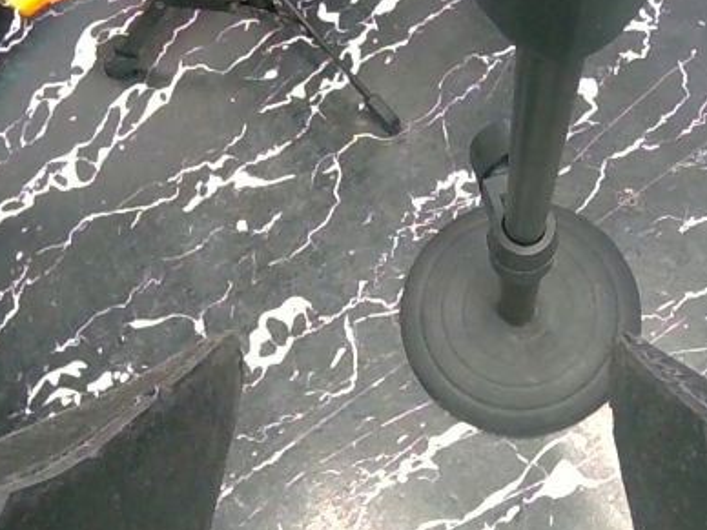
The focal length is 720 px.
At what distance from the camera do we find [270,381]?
37.2cm

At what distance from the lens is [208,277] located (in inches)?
15.53

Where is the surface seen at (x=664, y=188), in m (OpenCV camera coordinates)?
(0.157, -0.039, 0.346)

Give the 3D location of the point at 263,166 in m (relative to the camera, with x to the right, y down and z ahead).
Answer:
(-0.049, -0.055, 0.403)

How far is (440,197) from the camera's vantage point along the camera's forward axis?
0.373m

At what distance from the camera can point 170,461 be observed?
11.3 cm

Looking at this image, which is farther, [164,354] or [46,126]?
[46,126]

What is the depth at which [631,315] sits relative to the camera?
1.071 feet

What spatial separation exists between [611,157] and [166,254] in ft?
0.800

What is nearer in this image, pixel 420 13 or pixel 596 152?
pixel 596 152

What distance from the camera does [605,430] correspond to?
1.069ft

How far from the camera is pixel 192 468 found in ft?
0.405

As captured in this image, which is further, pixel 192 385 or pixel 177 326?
pixel 177 326

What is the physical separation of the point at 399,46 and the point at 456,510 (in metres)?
0.249

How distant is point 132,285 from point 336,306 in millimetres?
116

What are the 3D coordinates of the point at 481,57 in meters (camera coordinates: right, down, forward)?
(0.071, -0.114, 0.387)

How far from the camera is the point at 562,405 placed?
0.328m

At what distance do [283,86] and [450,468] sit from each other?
22.9 cm

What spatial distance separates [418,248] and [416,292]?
0.024 m

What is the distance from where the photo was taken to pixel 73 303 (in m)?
0.410

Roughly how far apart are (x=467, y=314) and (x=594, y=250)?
7.0 centimetres

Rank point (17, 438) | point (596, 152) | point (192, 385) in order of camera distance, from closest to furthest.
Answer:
point (17, 438) < point (192, 385) < point (596, 152)

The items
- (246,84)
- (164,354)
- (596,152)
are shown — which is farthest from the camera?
(246,84)
